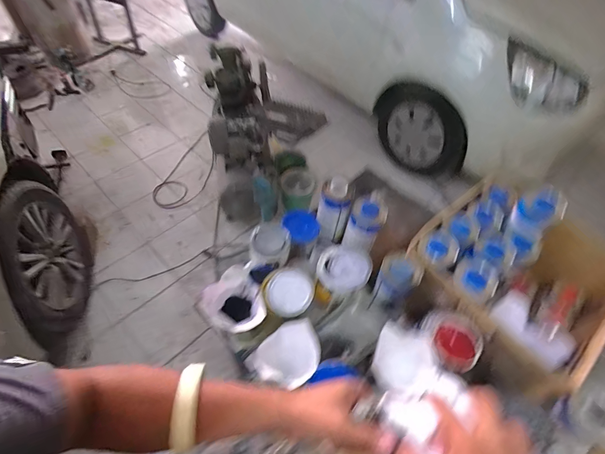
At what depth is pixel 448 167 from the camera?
208.8 centimetres

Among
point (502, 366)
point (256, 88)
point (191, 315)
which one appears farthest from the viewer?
point (256, 88)

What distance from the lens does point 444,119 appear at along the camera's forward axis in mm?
1916

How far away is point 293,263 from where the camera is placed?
0.835 m

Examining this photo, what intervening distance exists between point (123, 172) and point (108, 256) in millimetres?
803

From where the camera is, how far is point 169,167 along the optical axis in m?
2.336

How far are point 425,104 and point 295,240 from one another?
1536 mm

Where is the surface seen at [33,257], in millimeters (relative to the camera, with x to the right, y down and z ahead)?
(-1018, 117, 1219)

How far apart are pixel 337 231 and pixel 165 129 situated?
224.1 cm

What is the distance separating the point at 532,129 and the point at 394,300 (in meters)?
1.669

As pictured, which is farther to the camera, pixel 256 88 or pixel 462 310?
pixel 256 88

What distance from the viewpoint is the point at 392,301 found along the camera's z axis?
0.737m

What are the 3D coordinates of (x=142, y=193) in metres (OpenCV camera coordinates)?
(-1.032, -0.214, 2.083)

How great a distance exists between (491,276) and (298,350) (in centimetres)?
42.0

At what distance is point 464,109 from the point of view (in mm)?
1912

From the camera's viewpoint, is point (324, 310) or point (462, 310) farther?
point (324, 310)

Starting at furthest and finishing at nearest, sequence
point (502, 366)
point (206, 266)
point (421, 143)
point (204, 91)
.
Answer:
point (204, 91) > point (421, 143) > point (206, 266) > point (502, 366)

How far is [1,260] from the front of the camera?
3.654 feet

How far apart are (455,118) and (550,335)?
1486 millimetres

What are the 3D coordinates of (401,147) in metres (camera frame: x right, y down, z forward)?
(0.700, -0.564, 2.287)

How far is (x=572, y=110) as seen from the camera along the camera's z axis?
1.759 metres

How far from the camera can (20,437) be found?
306 mm
